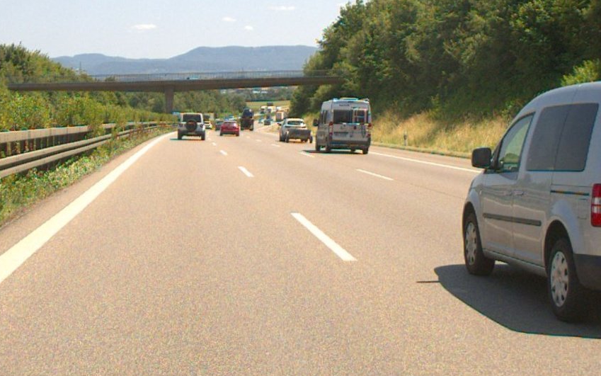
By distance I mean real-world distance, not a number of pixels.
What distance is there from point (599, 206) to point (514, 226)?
2168 mm

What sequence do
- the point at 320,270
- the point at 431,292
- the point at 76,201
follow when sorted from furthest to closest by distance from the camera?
the point at 76,201
the point at 320,270
the point at 431,292

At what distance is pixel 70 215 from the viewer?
1702 cm

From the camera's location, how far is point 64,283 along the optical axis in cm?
1018

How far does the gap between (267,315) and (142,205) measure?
10529 millimetres

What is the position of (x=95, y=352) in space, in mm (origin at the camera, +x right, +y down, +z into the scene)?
(-1314, 1004, 7297)

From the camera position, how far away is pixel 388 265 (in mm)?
12122

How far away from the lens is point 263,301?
945cm

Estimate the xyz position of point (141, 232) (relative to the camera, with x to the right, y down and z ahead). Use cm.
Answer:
(-206, 56, 1483)

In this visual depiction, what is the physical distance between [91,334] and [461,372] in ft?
8.30

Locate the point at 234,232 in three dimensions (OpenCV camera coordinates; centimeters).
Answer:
(-88, 56, 1519)

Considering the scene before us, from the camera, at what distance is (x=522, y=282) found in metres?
10.3

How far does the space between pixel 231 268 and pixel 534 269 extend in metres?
3.09

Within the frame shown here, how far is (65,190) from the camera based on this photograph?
74.0 feet

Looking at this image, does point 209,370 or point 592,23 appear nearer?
point 209,370

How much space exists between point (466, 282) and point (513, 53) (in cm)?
6026

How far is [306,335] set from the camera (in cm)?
809

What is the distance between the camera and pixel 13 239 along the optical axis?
13.6 m

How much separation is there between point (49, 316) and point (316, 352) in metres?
2.19

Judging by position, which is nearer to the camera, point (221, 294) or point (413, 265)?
point (221, 294)

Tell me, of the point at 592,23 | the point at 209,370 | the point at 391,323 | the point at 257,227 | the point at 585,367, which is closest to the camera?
the point at 209,370

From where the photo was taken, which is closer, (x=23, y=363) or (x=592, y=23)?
(x=23, y=363)

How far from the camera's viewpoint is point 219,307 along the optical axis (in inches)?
359
